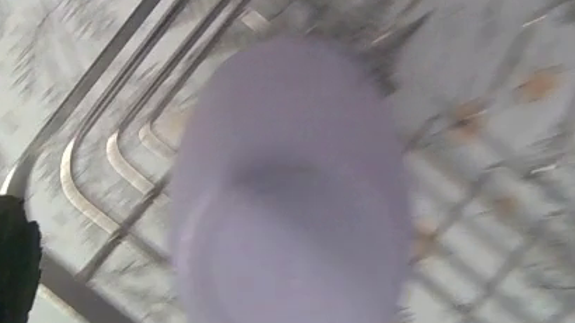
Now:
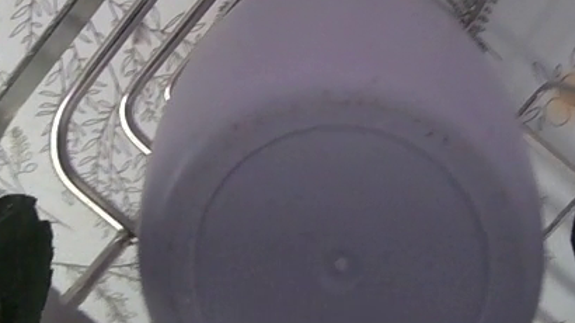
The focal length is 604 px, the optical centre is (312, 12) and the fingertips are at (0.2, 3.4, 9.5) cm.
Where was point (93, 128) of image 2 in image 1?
[88, 155]
